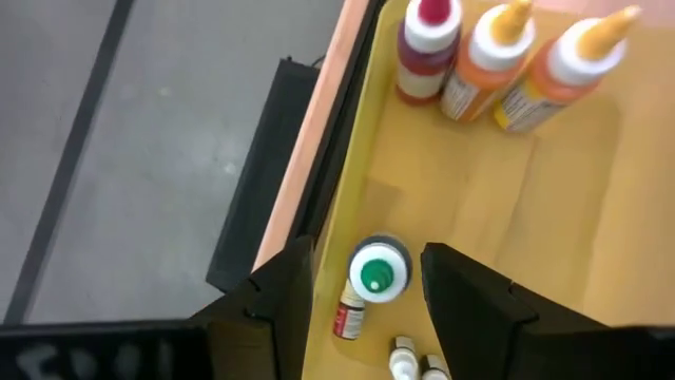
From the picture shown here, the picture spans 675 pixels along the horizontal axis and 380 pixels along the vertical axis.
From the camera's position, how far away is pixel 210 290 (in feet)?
3.848

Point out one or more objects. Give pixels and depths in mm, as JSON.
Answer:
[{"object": "green-capped food coloring bottle", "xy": [377, 277], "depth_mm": 157}]

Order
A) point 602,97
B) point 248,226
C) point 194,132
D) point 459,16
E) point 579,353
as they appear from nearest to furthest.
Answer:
point 579,353 → point 459,16 → point 602,97 → point 248,226 → point 194,132

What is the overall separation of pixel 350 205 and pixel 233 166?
1007 millimetres

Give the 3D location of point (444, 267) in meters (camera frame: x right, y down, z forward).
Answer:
(0.027, 0.019, 0.088)

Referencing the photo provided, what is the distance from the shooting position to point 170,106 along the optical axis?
1.242 metres

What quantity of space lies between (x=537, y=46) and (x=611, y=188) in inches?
4.53

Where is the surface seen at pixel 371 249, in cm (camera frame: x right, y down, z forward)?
(1.5, 2.7, 16.3)

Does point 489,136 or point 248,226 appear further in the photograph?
point 248,226

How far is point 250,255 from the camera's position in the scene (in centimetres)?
61.7

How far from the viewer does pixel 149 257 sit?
4.006 ft

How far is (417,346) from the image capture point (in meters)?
0.248

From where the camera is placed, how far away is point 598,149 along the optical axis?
0.792ft

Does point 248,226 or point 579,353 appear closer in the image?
point 579,353

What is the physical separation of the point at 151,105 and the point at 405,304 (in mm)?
1317

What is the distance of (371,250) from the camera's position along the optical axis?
6.39 inches

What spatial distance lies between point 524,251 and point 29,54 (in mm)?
1882

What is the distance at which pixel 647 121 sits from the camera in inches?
9.38
